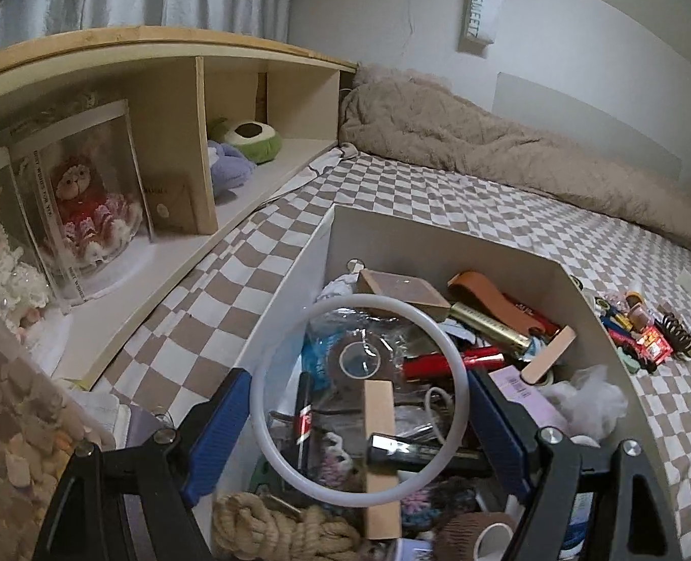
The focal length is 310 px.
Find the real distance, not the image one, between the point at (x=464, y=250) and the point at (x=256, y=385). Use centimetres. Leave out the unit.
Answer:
26.1
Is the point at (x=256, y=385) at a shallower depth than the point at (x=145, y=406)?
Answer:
yes
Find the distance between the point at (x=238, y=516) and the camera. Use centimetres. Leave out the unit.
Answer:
10.8
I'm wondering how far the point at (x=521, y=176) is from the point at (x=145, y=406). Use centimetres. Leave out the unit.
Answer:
110.5
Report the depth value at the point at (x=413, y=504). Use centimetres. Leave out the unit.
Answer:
13.6
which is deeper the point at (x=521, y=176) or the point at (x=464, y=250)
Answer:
point at (x=521, y=176)
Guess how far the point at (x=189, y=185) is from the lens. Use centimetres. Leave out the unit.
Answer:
36.3
